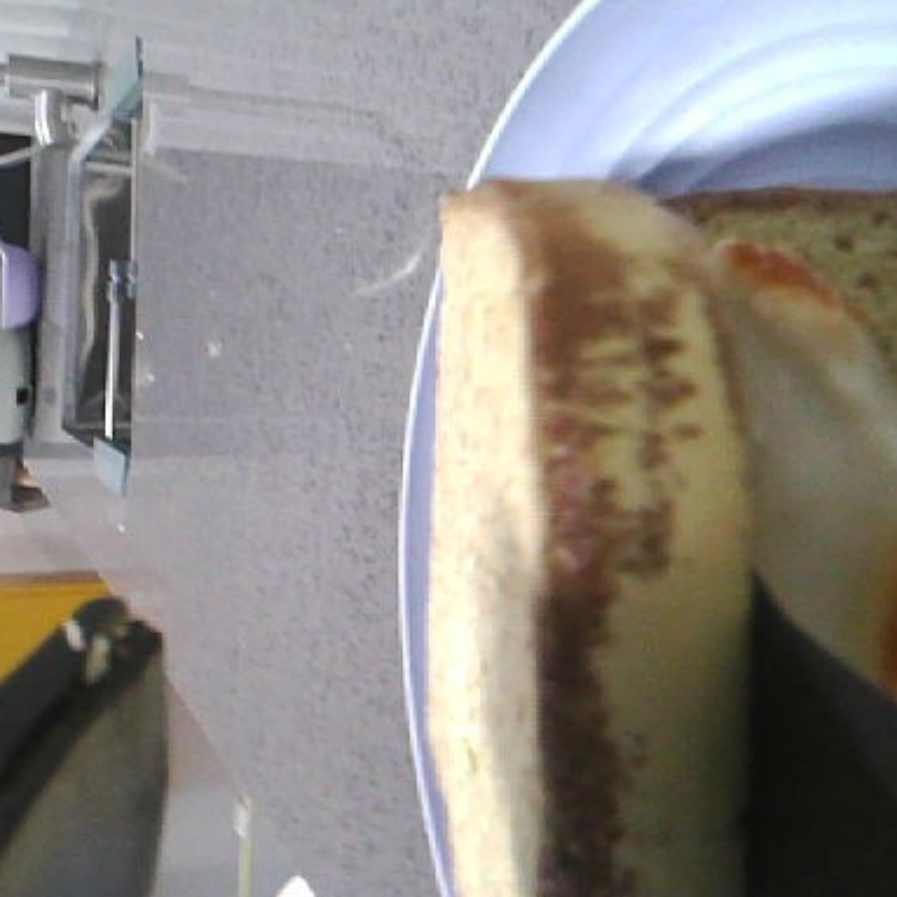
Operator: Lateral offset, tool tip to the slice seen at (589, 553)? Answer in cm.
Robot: 1.4 cm to the right.
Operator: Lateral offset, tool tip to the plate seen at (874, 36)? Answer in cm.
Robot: 6.8 cm to the right.
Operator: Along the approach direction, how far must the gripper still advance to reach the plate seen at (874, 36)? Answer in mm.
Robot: About 80 mm.
